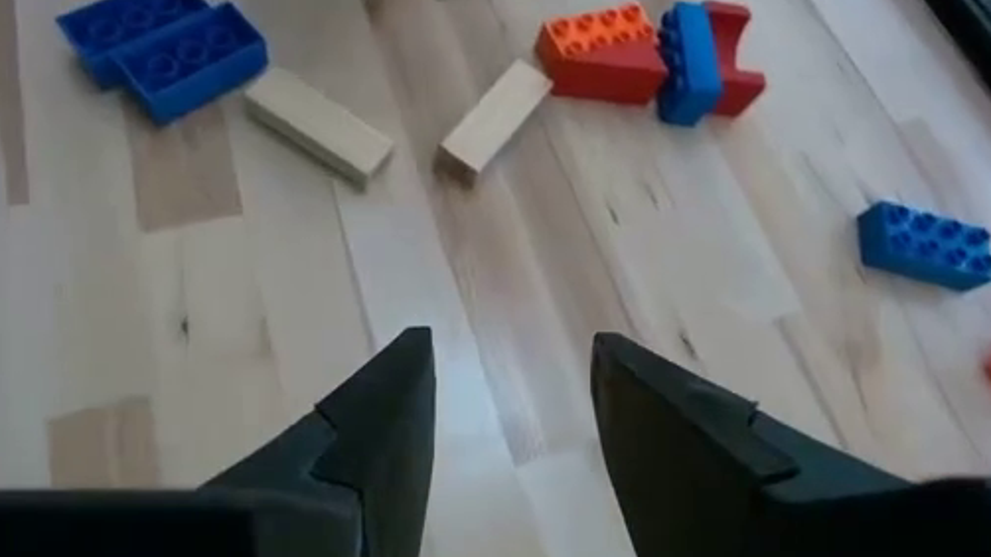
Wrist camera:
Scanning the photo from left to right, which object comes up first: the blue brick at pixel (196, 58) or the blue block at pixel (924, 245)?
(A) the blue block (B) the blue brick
B
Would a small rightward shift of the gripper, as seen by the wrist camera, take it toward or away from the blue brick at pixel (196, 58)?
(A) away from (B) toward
A
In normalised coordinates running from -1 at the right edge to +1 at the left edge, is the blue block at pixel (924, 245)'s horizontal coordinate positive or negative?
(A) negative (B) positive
A
